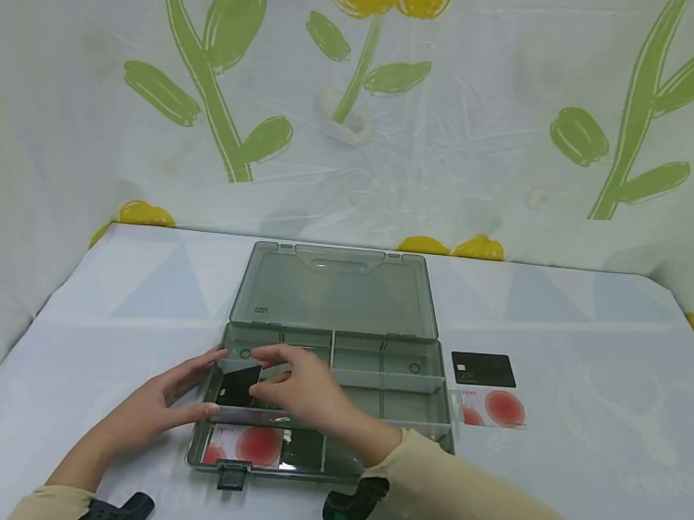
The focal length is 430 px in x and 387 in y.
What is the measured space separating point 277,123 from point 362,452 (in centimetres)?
49.4

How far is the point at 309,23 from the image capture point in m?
0.524

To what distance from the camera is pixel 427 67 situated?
55.3cm

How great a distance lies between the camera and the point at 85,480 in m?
0.434

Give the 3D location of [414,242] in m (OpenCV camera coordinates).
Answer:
(0.119, -0.035, 0.772)

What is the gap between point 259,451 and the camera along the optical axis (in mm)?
523

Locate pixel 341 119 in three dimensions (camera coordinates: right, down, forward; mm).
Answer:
(-8, -229, 620)

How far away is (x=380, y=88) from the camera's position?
0.578 metres

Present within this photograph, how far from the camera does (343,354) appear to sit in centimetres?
63.5

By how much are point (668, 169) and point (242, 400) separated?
0.705 m

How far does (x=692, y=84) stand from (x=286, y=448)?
718mm

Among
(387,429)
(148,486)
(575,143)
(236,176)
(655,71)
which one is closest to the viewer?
(387,429)

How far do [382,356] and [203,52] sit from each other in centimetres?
52.7

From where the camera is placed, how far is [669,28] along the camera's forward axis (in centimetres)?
50.7

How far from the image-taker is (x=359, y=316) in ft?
2.143

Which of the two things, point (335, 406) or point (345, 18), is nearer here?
point (335, 406)

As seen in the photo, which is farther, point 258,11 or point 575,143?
point 575,143

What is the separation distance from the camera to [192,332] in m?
0.632

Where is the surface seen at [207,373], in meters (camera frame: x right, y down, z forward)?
(-0.177, 0.159, 0.555)

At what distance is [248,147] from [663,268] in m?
0.751

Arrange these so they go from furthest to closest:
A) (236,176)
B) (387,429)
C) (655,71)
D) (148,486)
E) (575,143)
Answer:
(236,176) > (575,143) > (655,71) > (148,486) > (387,429)

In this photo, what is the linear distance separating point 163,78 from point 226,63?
100 millimetres

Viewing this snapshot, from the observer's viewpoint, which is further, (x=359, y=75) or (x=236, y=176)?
(x=236, y=176)
